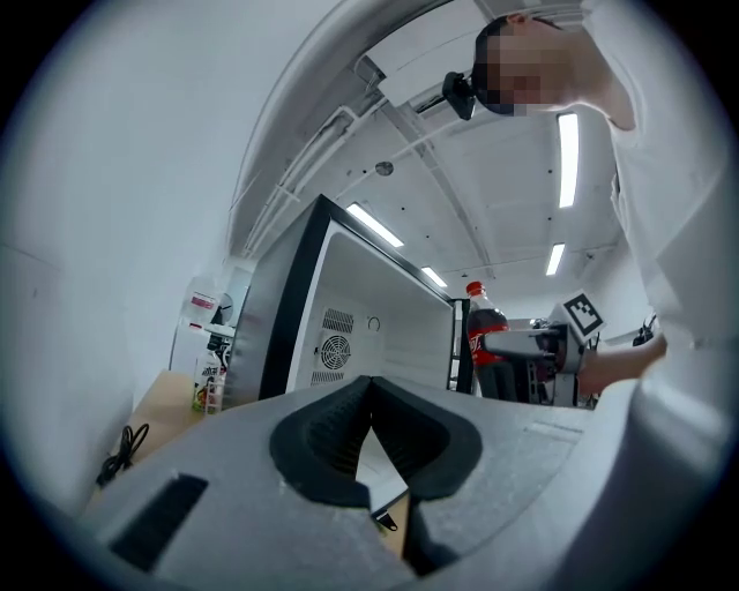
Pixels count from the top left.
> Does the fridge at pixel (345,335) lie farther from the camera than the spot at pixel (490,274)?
no
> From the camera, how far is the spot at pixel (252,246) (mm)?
About 3839 mm.
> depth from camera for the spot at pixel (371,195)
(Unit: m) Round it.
Approximately 2.94 m.
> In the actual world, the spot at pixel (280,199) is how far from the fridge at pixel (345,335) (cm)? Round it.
Somewhere around 264 cm.
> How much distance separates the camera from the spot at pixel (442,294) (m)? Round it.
Around 0.39 m.
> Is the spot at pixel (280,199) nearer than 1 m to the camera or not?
no
